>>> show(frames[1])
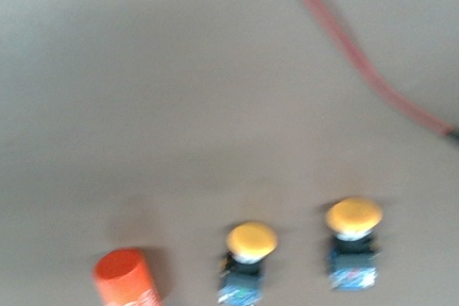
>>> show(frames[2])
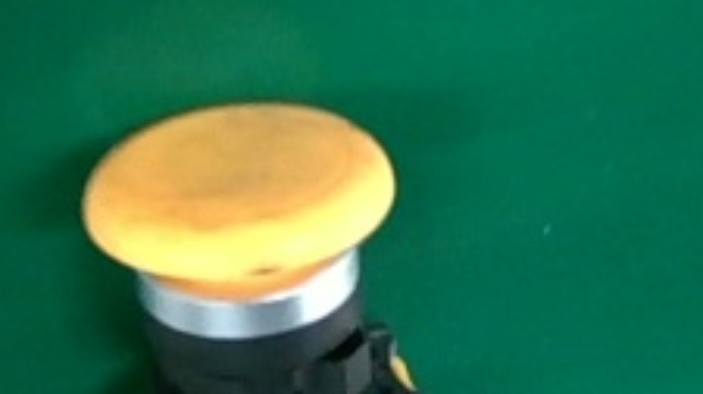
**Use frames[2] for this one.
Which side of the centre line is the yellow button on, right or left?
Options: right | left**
left

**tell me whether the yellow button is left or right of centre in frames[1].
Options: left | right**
right

